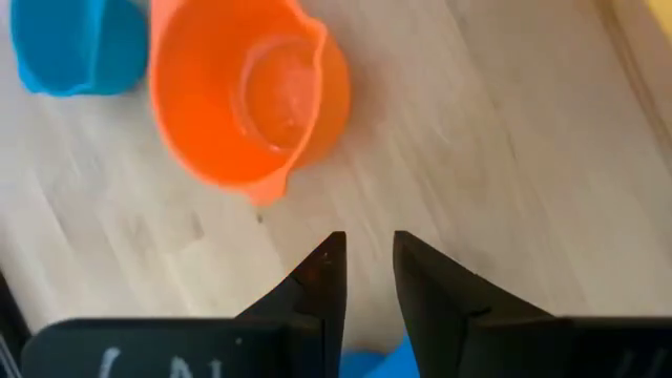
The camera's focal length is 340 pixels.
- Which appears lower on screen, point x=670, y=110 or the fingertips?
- The fingertips are lower in the image.
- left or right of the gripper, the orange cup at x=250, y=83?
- Going by the photo, left.
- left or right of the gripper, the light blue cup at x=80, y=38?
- Going by the photo, left.
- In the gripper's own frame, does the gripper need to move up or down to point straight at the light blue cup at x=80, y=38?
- Go up.
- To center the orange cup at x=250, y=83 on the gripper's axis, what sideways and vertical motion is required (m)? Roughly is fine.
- You'd move 0.06 m to the left and 0.05 m up.
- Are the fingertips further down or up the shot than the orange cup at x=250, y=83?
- In the shot, the fingertips appear further down.
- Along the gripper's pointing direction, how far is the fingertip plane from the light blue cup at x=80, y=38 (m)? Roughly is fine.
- About 0.14 m.
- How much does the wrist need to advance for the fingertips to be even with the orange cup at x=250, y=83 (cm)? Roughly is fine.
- About 10 cm, forward only.
